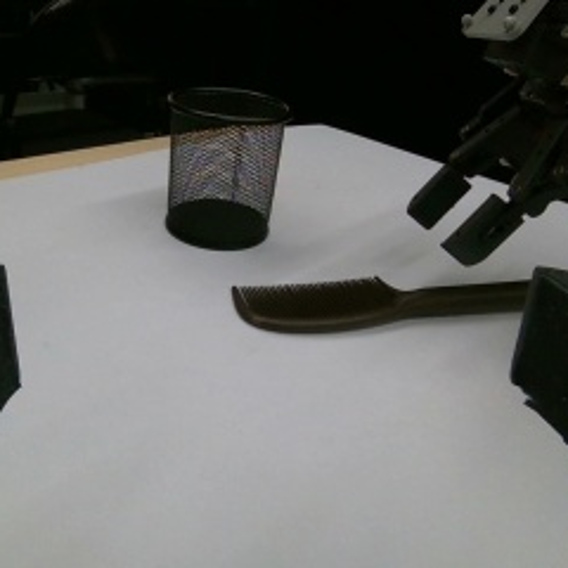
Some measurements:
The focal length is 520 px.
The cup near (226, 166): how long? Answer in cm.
around 12.8 centimetres
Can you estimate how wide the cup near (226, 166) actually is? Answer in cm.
around 7.8 centimetres
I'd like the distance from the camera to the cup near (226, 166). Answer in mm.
around 350 millimetres
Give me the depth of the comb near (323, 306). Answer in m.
around 0.323 metres
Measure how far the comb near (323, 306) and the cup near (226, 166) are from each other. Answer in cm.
around 11.5 centimetres
